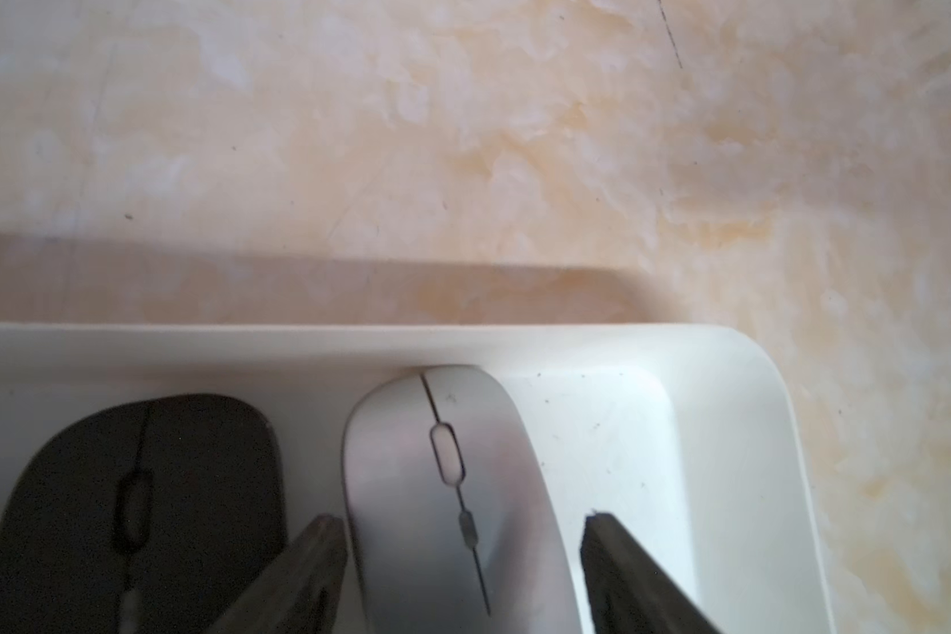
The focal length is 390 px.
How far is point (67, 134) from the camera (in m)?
0.12
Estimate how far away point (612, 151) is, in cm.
17.8
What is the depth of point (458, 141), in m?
0.15
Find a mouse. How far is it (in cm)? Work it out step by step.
Pixel: (467, 589)
Edges: (352, 547), (552, 507)
Apparent span = √((552 - 352)² + (547 - 507)²) = 204 px
Actual span ≈ 5.8 cm
Depth = focal length · actual span / apparent span = 390 · 5.8 / 204 = 11.1 cm
